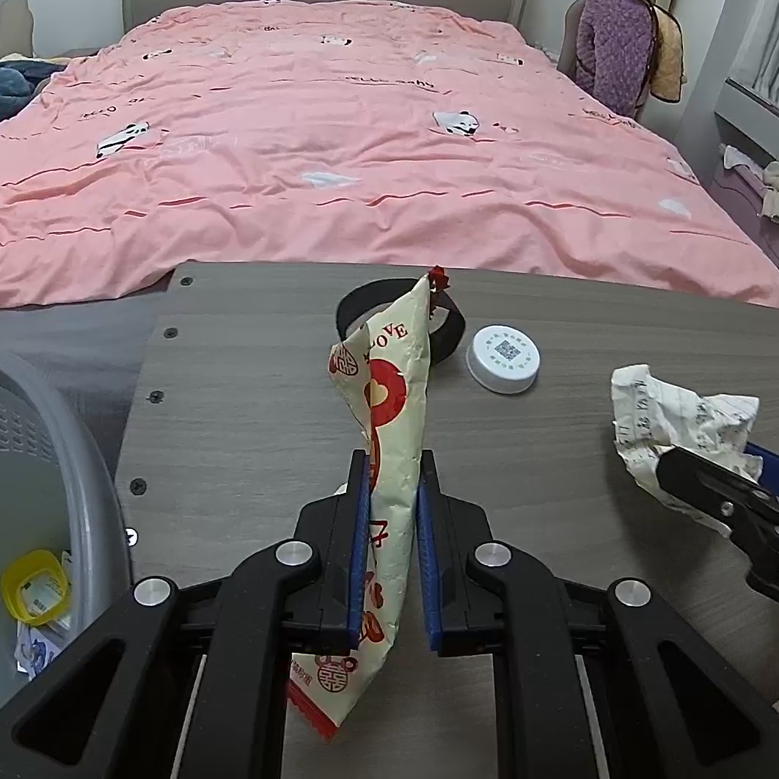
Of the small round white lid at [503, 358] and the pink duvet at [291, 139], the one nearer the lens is the small round white lid.
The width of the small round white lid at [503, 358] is 3.8 centimeters.
